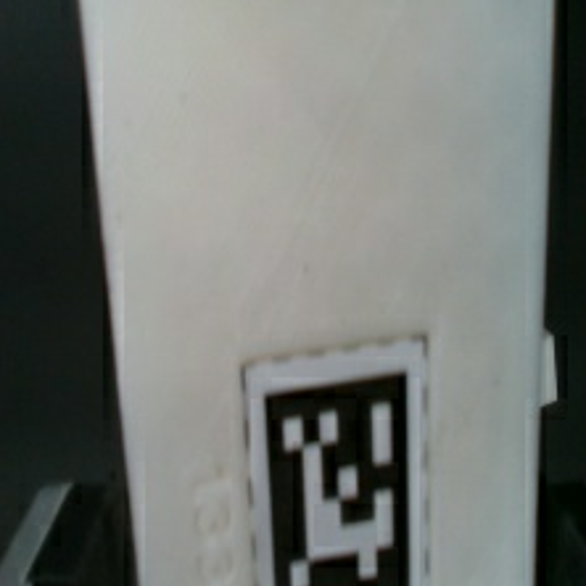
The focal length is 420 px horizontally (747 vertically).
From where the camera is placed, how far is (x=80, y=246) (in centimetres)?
22.7

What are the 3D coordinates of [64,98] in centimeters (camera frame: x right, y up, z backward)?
(-11.8, 5.6, -21.7)

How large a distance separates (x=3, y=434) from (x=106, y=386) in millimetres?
64

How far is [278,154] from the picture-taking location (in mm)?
47

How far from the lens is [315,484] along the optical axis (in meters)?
0.052

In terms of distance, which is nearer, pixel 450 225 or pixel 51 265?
pixel 450 225

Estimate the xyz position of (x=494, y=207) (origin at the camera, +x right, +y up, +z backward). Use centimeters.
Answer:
(2.7, 0.6, -5.5)

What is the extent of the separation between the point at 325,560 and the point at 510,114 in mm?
42

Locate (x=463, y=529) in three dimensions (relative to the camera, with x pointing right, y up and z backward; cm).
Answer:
(2.5, -1.9, -6.1)

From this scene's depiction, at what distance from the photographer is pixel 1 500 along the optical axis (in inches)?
9.73

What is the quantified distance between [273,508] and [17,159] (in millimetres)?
227

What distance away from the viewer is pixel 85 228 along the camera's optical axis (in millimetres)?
226

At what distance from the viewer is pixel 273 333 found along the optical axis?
0.161ft

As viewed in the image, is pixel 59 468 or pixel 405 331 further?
pixel 59 468

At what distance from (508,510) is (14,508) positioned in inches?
10.87

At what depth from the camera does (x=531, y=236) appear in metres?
0.056

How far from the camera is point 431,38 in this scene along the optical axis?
5.2 centimetres

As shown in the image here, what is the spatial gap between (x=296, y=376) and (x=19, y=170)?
0.229 meters

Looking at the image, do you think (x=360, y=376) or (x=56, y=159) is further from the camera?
(x=56, y=159)

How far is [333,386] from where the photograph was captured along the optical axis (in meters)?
0.050

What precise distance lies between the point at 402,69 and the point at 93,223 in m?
0.210
